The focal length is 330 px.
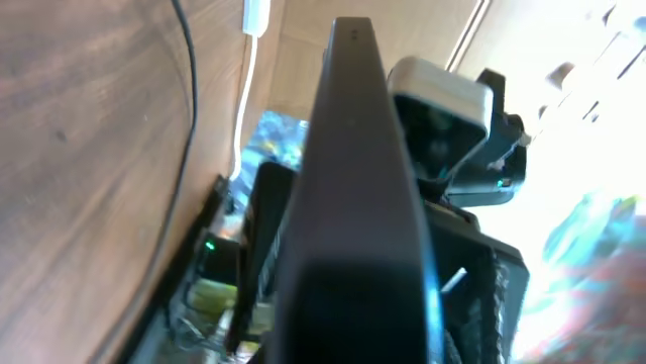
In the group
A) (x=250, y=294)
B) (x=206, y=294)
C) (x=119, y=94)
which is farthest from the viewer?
(x=206, y=294)

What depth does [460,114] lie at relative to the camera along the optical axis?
0.120 meters

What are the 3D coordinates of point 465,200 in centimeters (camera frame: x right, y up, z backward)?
(11.1, -1.4, -25.6)

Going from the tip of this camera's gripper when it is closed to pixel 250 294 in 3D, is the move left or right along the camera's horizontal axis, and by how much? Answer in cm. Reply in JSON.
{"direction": "left", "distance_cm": 2.7}

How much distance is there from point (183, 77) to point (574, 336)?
6.334 feet

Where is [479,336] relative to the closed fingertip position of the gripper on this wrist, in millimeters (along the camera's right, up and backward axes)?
(70, -34, -48)

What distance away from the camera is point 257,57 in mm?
631

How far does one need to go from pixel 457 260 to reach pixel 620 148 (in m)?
1.082

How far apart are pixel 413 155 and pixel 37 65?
0.180m

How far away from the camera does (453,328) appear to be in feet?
0.555

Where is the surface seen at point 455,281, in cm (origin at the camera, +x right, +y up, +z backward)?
(7.1, -5.3, -17.6)

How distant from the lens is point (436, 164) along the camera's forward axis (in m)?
0.145

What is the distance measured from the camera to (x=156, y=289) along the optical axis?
388 millimetres

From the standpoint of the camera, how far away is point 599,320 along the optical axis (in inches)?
56.37

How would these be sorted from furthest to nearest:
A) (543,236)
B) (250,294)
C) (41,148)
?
(543,236) > (41,148) > (250,294)

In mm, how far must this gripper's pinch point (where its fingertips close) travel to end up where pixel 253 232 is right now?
52

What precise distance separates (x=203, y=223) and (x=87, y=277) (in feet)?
0.806

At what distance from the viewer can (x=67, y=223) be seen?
0.203 metres

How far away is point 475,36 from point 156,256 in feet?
2.636

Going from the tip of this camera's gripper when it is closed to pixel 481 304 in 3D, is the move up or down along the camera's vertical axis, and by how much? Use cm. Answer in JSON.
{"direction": "down", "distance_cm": 2.3}

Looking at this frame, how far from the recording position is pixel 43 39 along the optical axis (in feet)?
0.502

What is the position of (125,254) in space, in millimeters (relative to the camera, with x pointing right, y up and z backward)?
(-179, -64, -293)

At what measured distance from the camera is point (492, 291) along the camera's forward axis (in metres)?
0.150

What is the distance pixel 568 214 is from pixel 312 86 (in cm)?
95.4

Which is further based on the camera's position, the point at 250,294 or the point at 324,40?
the point at 324,40

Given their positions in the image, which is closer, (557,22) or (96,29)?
(96,29)
